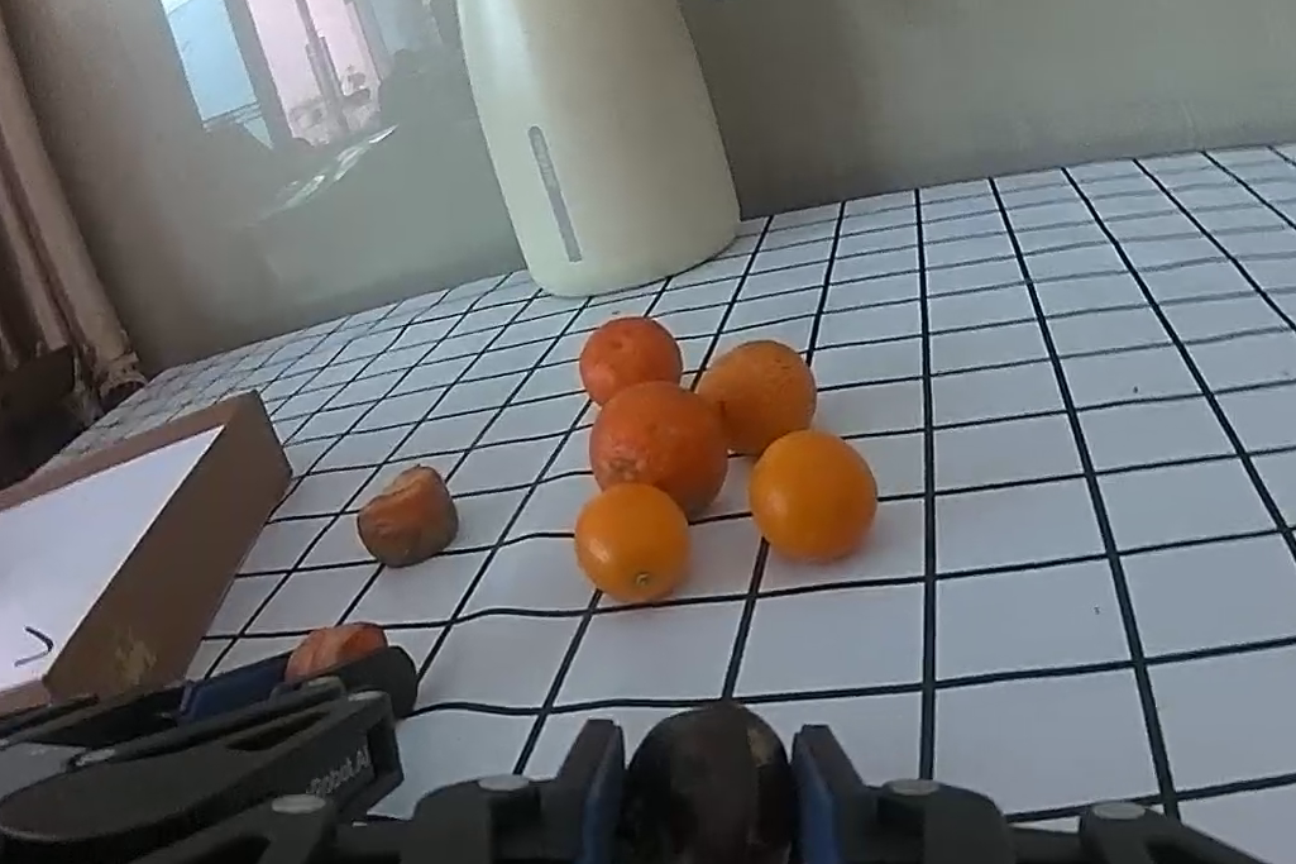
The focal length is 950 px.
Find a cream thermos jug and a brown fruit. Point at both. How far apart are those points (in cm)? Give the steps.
Cream thermos jug: pixel (587, 79), depth ≈ 46.0 cm
Brown fruit: pixel (403, 524), depth ≈ 30.8 cm
Offset in the image plane ≈ 24.0 cm
Depth offset = 46.0 − 30.8 = 15.2 cm
Total distance = √(offset in the image plane² + depth offset²) = √(24.0² + 15.2²) = 28.4 cm
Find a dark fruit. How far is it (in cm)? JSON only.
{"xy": [706, 810], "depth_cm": 12.5}
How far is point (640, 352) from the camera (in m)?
0.353
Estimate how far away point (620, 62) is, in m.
0.461
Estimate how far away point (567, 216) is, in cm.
49.6
